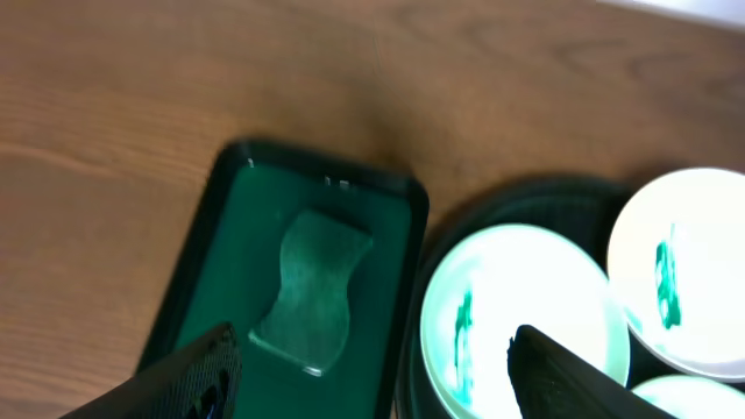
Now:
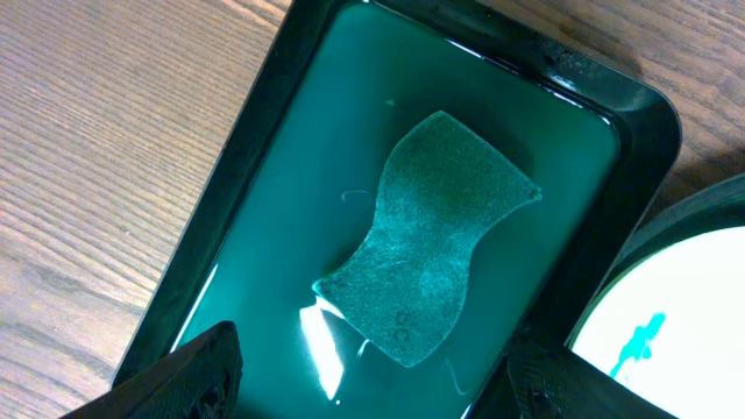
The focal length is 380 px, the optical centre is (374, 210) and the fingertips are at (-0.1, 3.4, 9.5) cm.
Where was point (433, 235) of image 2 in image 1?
[318, 282]
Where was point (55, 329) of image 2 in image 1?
out of view
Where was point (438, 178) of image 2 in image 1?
[313, 247]
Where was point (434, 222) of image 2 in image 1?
[317, 273]
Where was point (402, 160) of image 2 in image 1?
[290, 241]
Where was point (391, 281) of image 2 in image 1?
[299, 316]
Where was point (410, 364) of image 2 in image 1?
[325, 367]
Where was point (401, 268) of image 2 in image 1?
[303, 306]
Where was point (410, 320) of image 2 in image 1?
[316, 338]
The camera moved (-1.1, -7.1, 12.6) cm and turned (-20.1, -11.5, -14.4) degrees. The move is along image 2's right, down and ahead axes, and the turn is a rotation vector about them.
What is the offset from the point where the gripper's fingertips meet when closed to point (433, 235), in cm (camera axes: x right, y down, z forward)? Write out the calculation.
Match in image 1: (318, 282)
Lens distortion: small
Corrected for the turn = (318, 282) rotated by (20.1, 11.5, 14.4) degrees = (396, 142)
Disparity in y = 142 − 235 = -93 px
Pixels from centre = 142 − 210 = -68 px
Depth = (focal length × move down − pixels from centre × move ahead) ÷ disparity = (380 × (-7.1) − (-68) × 12.6) ÷ (-93) = (-2698 − (-856.8)) ÷ (-93) = -1841.2 ÷ (-93) = 19.8 cm
Right of the camera = (x − centre x) × depth ÷ focal length = (433 − 374) × 19.8 ÷ 380 = 3.1 cm
Down from the camera = (y − centre y) × depth ÷ focal length = (235 − 210) × 19.8 ÷ 380 = 1.3 cm
From the fingertips = (right, down, depth) − fingertips = (3.1, 1.3, 19.8) − (-0.1, 3.4, 9.5) = (3.2, -2.1, 10.3) cm
Between the fingers? no
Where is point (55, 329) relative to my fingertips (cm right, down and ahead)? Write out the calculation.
Match in image 1: out of view, so can't triangulate
Depth by eye ≈ 24.0 cm
Right of the camera ≈ -20.5 cm
Down from the camera ≈ 7.6 cm
From the fingertips = (right, down, depth) − fingertips = (-20.5, 7.6, 24.0) − (-0.1, 3.4, 9.5) = (-20.4, 4.2, 14.5) cm
Between the fingers? no
